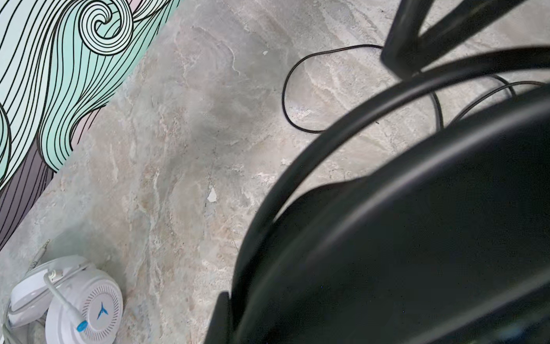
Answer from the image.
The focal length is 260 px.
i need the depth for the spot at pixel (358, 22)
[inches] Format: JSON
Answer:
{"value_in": 17.1}
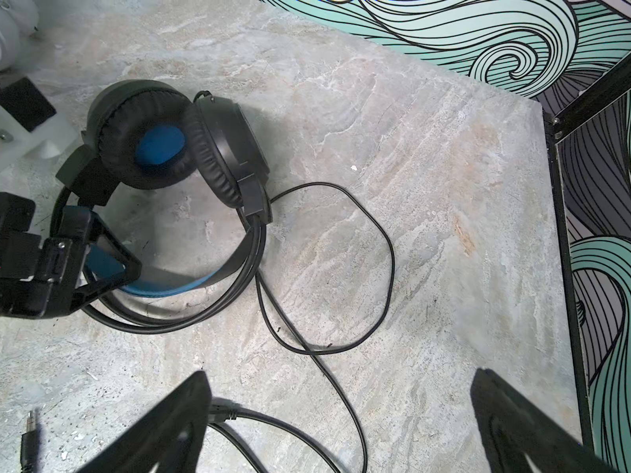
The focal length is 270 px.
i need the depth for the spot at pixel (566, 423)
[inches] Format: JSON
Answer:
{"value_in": 10.8}
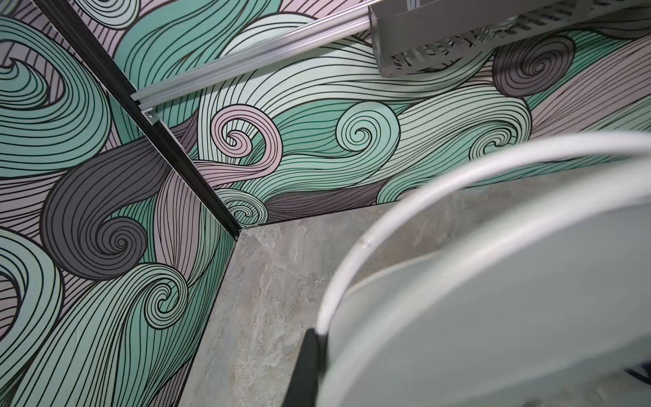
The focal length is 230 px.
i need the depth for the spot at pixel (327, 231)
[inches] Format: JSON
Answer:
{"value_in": 23.8}
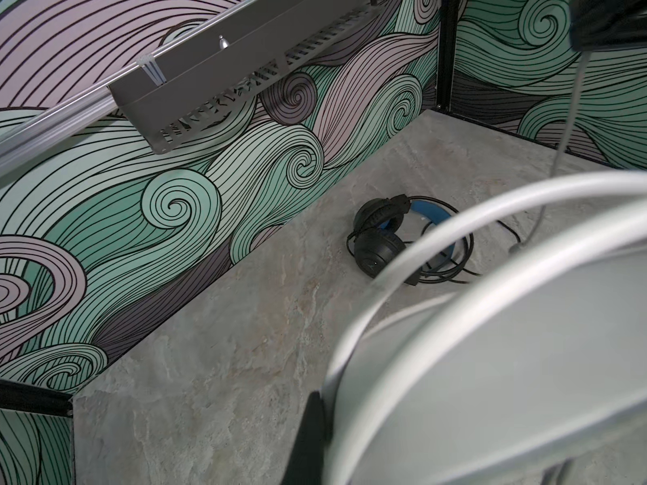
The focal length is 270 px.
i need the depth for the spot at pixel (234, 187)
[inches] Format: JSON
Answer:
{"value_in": 23.9}
